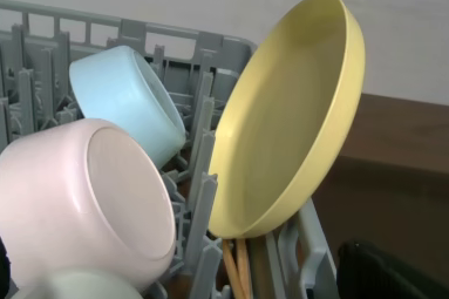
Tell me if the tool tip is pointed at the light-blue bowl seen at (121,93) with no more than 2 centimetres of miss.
no

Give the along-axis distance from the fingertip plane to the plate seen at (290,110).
19.1 centimetres

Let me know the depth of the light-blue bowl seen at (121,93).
27.6 centimetres

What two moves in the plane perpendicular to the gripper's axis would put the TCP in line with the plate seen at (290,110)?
right: 9.1 centimetres, down: 4.5 centimetres

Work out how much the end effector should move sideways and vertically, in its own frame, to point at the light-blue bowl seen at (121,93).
left: 3.5 centimetres, down: 3.0 centimetres

